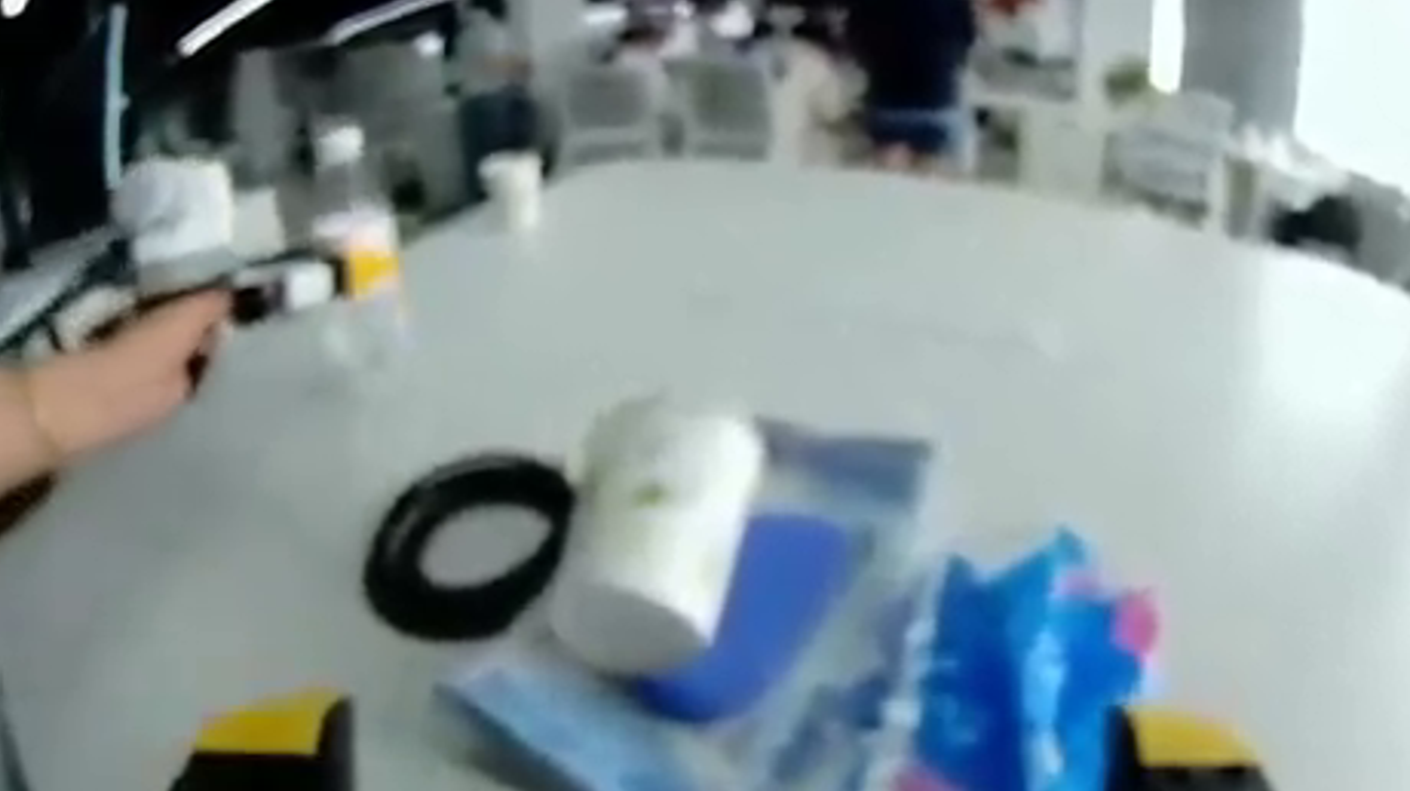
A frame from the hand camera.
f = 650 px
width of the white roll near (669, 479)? About 2.1 inches
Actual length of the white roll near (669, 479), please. About 3.7 inches
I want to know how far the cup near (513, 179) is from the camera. About 28.7 inches
